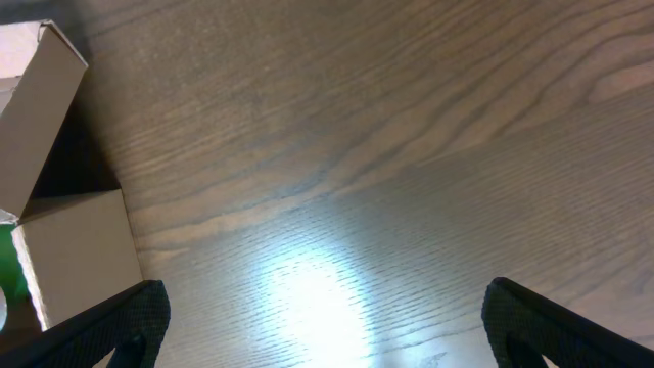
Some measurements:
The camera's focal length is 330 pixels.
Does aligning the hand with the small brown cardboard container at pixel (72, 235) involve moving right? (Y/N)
N
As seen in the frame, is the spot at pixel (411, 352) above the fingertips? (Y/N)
N
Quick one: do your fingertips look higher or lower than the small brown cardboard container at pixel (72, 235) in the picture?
lower
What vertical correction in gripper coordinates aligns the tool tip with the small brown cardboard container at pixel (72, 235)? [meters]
0.06 metres down
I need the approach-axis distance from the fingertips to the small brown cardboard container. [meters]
approximately 0.13 metres
